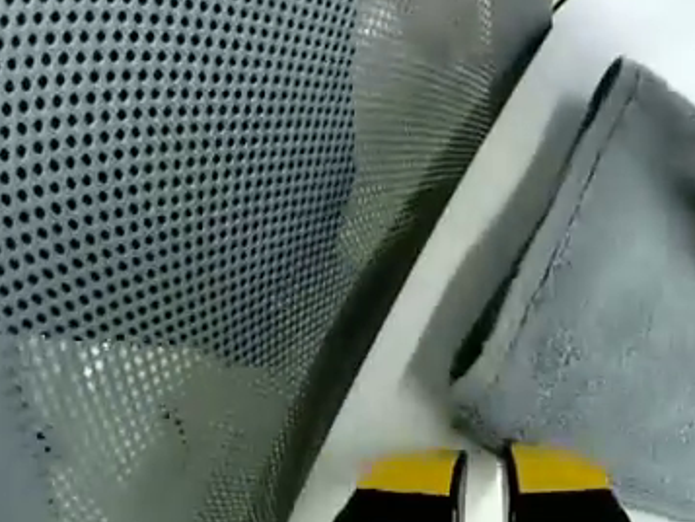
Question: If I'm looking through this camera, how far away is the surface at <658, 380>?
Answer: Roughly 0.103 m.

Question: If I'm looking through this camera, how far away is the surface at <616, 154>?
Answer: Roughly 0.132 m.

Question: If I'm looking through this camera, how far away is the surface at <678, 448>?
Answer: Roughly 0.094 m.

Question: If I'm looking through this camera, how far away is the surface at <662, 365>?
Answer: Roughly 0.105 m.

